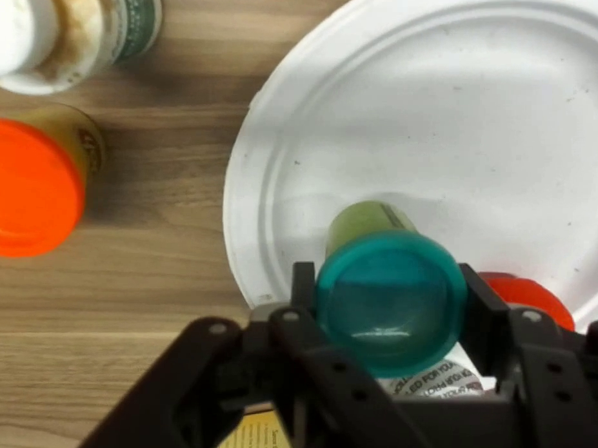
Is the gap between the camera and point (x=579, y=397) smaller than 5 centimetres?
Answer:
Nope
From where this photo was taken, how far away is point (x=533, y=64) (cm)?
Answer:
The camera is 20.0 centimetres from point (x=533, y=64).
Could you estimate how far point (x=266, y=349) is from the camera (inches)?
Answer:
I'd estimate 4.7 inches.
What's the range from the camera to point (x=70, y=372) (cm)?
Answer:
About 27.1 centimetres from the camera.
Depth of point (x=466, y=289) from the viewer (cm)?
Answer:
14.8 centimetres or so.
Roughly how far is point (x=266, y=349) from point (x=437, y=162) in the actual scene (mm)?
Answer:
About 139 millimetres apart.
